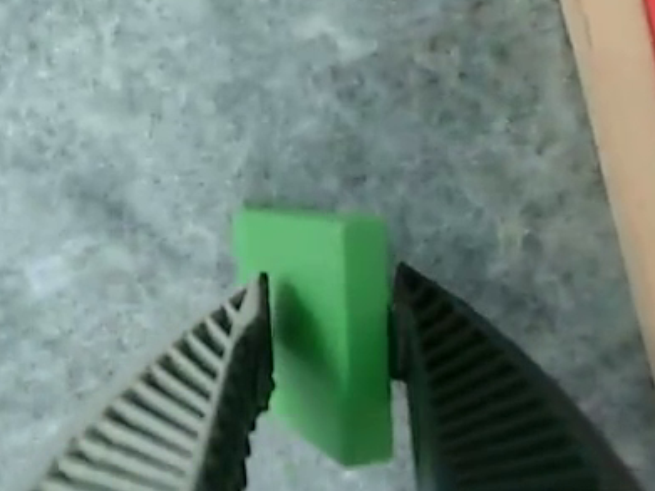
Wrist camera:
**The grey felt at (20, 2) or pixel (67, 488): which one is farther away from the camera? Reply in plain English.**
It's the grey felt at (20, 2).

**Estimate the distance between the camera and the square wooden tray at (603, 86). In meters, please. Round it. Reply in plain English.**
It's about 0.12 m away.

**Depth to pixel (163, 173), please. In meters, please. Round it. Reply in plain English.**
It's roughly 0.14 m from the lens.

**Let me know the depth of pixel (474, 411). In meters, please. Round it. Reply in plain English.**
The depth is 0.10 m.

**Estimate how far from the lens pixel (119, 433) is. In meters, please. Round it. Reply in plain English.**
Roughly 0.09 m from the viewpoint.

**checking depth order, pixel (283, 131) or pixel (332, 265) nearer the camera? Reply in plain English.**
The nearer one is pixel (332, 265).

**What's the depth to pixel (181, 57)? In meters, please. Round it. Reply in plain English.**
Roughly 0.13 m from the viewpoint.

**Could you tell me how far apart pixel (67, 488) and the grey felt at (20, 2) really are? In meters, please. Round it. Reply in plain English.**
That's roughly 0.09 m.

